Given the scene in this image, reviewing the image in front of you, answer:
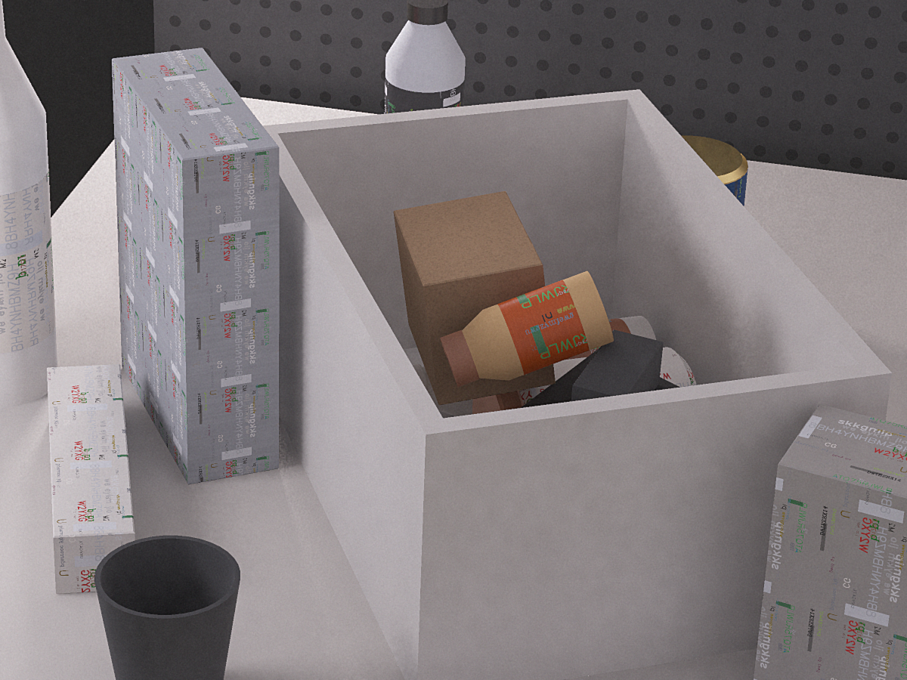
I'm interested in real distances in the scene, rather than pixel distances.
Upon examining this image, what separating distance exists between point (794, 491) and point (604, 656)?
164mm

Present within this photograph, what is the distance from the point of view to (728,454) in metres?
1.381

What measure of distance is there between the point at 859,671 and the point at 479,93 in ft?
2.694

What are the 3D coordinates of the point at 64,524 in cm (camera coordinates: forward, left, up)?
(146.6, 22.0, -10.4)

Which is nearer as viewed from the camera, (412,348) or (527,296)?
(527,296)

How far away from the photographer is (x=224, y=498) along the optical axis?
1.569 metres

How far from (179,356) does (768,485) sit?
1.219ft

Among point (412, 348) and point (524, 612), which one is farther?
point (412, 348)

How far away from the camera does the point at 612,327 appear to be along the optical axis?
1.648 m

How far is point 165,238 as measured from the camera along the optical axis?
1537 mm

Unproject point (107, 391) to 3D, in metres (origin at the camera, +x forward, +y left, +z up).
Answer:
(1.595, 0.212, -0.032)

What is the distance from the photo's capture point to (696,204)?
1.593 metres

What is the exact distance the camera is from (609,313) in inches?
69.46

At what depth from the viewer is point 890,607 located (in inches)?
52.52

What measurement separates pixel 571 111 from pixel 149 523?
0.388m

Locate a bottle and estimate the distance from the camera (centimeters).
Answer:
(530, 332), 146.0 centimeters

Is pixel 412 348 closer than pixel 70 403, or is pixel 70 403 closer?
pixel 70 403

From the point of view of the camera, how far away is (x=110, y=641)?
1.354m
